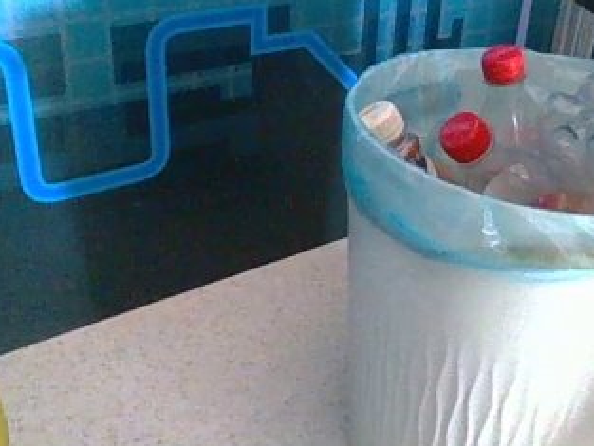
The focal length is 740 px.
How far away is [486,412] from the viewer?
456 mm

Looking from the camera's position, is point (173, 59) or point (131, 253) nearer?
point (173, 59)

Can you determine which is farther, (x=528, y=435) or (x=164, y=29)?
(x=164, y=29)

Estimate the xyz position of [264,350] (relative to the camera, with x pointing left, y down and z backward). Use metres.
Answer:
(0.029, 0.118, -0.718)

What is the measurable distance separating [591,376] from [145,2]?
44.8cm

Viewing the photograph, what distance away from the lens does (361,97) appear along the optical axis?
49.6 cm

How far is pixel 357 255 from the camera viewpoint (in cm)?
48.2

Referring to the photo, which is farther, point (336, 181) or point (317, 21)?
point (336, 181)

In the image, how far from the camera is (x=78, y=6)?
59.0cm

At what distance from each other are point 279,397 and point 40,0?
0.384 m

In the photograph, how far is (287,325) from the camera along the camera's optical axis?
74.7 cm

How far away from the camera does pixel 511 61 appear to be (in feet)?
1.706

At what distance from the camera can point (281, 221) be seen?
81.5cm

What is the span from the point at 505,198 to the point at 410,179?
94mm

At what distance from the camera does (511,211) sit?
0.371 metres

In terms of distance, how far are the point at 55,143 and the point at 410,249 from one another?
35.7 centimetres

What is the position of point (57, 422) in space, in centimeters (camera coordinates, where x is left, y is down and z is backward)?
(19.5, 16.2, -64.1)

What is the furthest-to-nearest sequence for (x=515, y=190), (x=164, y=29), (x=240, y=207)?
(x=240, y=207) → (x=164, y=29) → (x=515, y=190)

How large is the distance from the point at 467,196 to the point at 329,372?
13.87 inches

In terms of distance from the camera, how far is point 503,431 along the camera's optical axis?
46.2 centimetres

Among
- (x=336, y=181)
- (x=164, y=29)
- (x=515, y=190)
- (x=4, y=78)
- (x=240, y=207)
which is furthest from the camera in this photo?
(x=336, y=181)

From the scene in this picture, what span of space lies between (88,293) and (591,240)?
0.502 metres

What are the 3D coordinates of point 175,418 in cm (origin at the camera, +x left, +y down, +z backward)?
(10.0, 16.2, -64.6)
